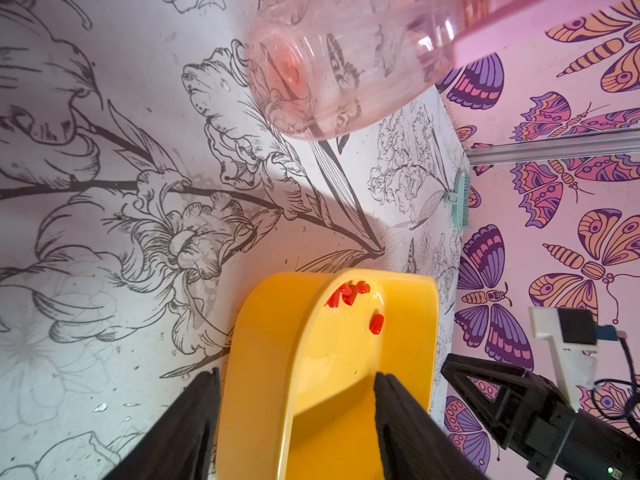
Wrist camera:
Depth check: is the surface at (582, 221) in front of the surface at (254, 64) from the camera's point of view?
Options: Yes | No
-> No
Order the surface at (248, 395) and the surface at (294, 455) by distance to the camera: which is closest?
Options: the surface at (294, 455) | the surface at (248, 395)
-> the surface at (248, 395)
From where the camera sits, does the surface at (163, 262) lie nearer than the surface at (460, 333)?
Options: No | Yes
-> Yes
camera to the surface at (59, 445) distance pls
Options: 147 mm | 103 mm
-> 103 mm
